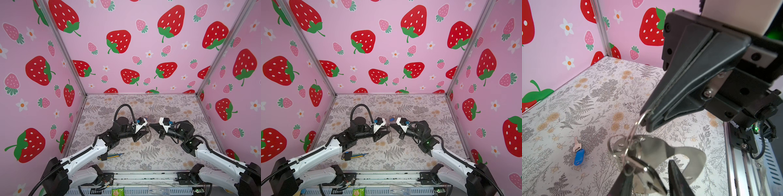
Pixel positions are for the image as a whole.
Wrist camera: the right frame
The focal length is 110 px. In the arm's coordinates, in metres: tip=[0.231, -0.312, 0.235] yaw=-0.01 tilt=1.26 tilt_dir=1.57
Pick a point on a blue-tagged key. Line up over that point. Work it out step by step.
Blue-tagged key: at (578, 156)
Spot straight below the gripper: (650, 166)
Gap right in the image: about -0.208 m
Gap up in the image: about 0.093 m
Image right, in the arm's axes = (cos(yaw), sin(yaw)) = (cos(-0.01), sin(-0.01)) = (1.000, -0.010)
Image up, in the arm's axes = (-sin(yaw), cos(yaw)) = (0.010, 1.000)
Move = gap right * image right + gap up * image up = -0.208 * (1.000, -0.010) + 0.093 * (0.010, 1.000) = (-0.207, 0.095) m
Goal = tip + move = (0.231, -0.312) + (-0.207, 0.095) = (0.024, -0.217) m
Distance to move = sqrt((-0.207)^2 + 0.095^2) = 0.228 m
Already lined up (within 0.02 m)? 0.228 >= 0.02, so no
